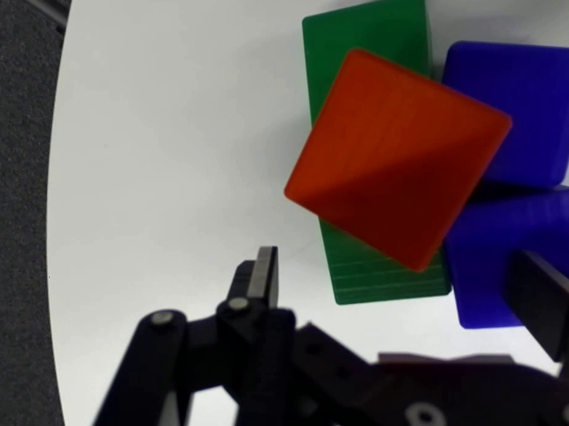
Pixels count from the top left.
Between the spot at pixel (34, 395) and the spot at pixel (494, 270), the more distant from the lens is the spot at pixel (34, 395).
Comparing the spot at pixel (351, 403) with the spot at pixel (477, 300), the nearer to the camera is the spot at pixel (351, 403).
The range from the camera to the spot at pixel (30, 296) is 142.7 cm.
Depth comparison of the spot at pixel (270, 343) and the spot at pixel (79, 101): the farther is the spot at pixel (79, 101).
